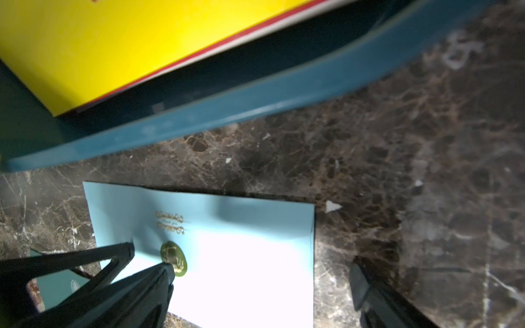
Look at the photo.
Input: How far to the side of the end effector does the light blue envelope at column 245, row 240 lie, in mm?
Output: 11 to the left
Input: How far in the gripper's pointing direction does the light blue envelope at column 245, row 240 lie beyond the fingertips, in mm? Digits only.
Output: 27
